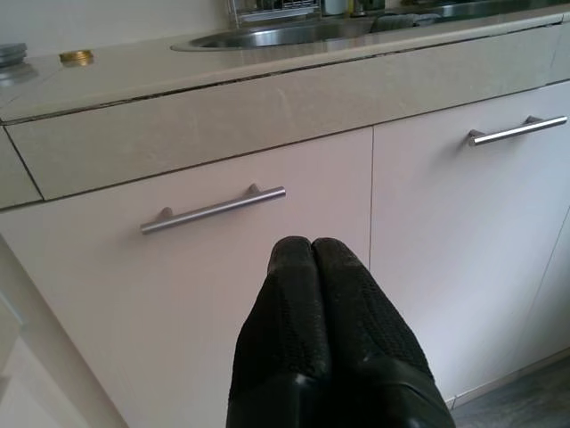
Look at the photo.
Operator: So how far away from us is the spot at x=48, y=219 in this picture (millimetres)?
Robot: 320 millimetres
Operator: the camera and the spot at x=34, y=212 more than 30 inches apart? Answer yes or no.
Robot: No
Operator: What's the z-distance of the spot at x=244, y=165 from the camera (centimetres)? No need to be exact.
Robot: 36 centimetres
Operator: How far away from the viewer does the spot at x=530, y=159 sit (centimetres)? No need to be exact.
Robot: 50 centimetres
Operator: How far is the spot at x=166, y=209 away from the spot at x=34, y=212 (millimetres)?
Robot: 110 millimetres
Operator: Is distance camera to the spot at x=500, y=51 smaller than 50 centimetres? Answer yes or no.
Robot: Yes
